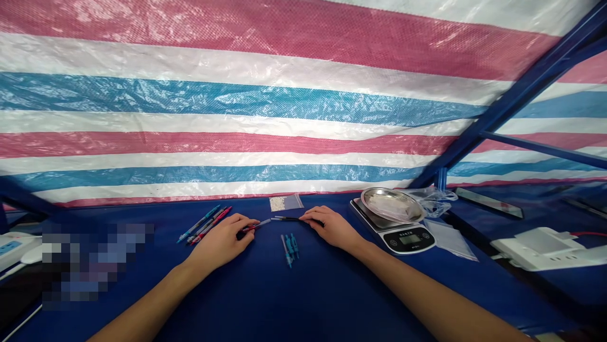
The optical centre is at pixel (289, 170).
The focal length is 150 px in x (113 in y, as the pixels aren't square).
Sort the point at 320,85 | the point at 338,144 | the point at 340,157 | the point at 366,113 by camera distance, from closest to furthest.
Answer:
the point at 320,85 → the point at 366,113 → the point at 338,144 → the point at 340,157

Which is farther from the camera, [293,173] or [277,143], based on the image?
[293,173]

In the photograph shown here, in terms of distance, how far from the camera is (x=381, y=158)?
1.468ft

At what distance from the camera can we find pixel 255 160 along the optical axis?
0.439m

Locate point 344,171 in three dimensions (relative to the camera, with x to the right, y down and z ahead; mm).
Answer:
(182, 3, 486)

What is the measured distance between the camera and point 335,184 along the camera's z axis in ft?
1.677

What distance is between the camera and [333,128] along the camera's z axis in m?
0.354

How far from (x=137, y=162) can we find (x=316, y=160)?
0.495 m

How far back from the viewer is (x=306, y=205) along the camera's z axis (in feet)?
1.524

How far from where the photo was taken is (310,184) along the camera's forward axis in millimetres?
514

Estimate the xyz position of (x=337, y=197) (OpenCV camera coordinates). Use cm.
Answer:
(17.0, 12.3, 51.6)

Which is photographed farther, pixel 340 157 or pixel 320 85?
pixel 340 157

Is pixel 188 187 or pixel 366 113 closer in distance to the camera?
pixel 366 113

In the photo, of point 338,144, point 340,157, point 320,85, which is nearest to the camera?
point 320,85

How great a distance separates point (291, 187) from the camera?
50.8 cm

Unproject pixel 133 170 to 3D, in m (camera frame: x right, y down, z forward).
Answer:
(-0.440, -0.001, 0.419)

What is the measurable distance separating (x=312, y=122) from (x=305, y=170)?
0.653ft

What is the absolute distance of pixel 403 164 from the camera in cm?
44.9

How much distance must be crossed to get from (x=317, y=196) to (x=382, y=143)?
0.955ft

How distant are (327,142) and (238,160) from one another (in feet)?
0.849

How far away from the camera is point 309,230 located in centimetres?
37.9

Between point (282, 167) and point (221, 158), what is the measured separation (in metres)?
0.178

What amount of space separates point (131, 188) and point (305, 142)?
21.40 inches
